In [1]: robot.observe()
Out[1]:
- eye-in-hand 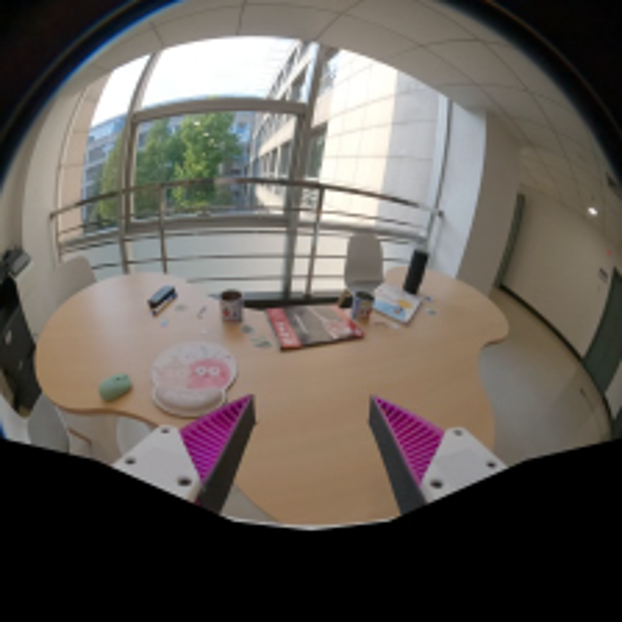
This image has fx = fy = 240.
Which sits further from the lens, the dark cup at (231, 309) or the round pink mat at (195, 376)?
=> Looks like the dark cup.
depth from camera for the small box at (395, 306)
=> Close to 37.8 inches.
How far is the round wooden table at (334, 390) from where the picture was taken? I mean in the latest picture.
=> About 22.2 inches from the camera.
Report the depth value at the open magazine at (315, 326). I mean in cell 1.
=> I'd say 30.5 inches.
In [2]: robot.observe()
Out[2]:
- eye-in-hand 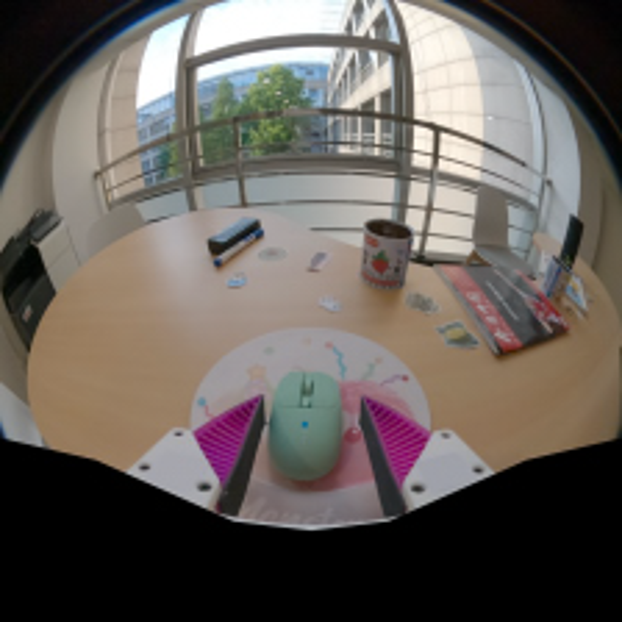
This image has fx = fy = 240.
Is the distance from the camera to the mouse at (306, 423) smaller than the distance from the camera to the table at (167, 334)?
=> yes
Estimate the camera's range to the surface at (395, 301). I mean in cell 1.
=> 39.7 inches, roughly.
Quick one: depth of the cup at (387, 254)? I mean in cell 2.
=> Around 12.2 inches.
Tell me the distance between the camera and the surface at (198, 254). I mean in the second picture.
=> Looks like 17.9 inches.
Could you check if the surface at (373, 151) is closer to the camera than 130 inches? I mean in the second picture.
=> yes
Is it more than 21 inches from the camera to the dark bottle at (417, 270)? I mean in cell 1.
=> yes
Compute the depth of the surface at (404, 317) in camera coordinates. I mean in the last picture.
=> The surface at (404, 317) sits about 11.9 inches away.
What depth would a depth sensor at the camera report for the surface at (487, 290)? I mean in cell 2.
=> Around 13.3 inches.
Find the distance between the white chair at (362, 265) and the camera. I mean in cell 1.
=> About 72.7 inches from the camera.
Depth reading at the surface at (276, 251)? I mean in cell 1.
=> Roughly 83.1 inches from the viewpoint.
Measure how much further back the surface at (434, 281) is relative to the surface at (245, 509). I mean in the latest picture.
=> My estimate is 9.5 inches.
